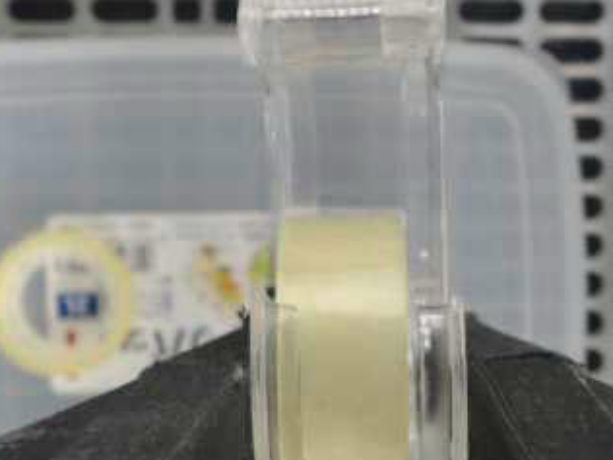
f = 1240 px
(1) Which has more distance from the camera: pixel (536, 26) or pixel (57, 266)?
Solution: pixel (536, 26)
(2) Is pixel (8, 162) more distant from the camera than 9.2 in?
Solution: yes
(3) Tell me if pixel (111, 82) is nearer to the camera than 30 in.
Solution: yes
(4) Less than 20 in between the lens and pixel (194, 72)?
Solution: yes
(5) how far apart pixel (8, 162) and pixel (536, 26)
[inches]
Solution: approximately 7.9 in
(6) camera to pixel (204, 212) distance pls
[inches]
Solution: approximately 14.7 in
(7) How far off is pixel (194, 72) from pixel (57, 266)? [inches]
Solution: approximately 2.8 in
